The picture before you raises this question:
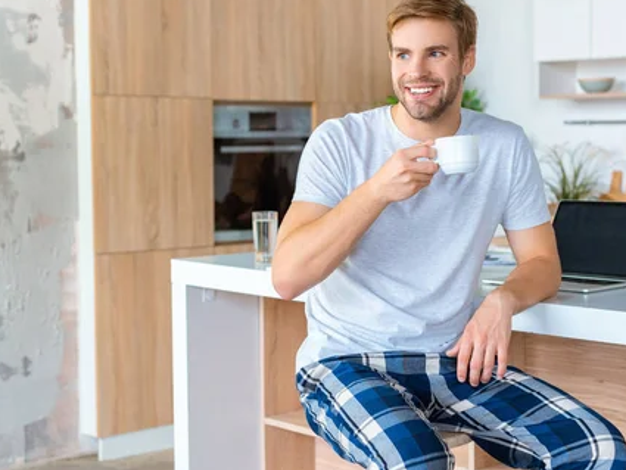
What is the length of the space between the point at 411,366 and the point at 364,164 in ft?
1.33

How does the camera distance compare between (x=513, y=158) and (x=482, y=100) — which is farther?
(x=482, y=100)

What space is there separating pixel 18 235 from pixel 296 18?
158 centimetres

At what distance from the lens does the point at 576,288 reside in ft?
8.03

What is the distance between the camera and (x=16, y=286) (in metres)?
4.50

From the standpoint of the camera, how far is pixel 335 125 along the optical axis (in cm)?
231

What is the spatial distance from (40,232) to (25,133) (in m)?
0.39

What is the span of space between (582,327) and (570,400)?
14 centimetres

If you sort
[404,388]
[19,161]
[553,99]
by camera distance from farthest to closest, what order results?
1. [553,99]
2. [19,161]
3. [404,388]

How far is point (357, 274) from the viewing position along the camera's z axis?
228cm

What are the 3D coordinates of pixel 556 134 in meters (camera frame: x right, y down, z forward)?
(1.13, -0.47, 5.38)

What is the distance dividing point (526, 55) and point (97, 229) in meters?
2.21

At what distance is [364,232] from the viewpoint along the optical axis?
2133 millimetres

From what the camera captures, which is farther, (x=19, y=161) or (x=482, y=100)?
(x=482, y=100)

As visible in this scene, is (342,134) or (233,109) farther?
(233,109)

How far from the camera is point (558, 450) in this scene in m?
2.09

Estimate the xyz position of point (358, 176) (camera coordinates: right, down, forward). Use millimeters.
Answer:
(90, -116, 2282)

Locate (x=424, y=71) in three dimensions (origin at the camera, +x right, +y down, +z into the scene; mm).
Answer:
(214, -313, 2214)

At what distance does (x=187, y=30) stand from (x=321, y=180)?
2691 millimetres

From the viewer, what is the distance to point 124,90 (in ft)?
15.1

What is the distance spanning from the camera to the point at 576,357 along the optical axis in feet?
8.64

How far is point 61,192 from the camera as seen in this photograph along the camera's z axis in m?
4.60

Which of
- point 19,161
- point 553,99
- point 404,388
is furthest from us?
point 553,99
